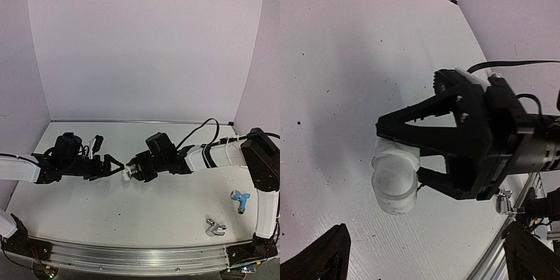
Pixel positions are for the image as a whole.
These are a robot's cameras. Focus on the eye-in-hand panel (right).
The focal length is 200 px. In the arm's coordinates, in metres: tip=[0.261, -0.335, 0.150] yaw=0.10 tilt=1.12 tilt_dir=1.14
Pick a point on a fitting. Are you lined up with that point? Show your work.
Fitting: pixel (395, 180)
Spot straight below the gripper: (333, 224)
Gap right in the picture: about 0.004 m
Gap up in the picture: about 0.037 m
Picture right, in the arm's axes = (cos(yaw), sin(yaw)) = (cos(0.10), sin(0.10)) = (0.995, 0.100)
Picture up, in the arm's axes = (-sin(yaw), cos(yaw)) = (-0.100, 0.995)
Move = gap right * picture right + gap up * picture up = 0.004 * (0.995, 0.100) + 0.037 * (-0.100, 0.995) = (0.000, 0.037) m
New position = tip + move = (0.261, -0.335) + (0.000, 0.037) = (0.261, -0.298) m
Distance to move = sqrt(0.000^2 + 0.037^2) = 0.037 m
Lined up (within 0.02 m)? 0.037 >= 0.02, so no
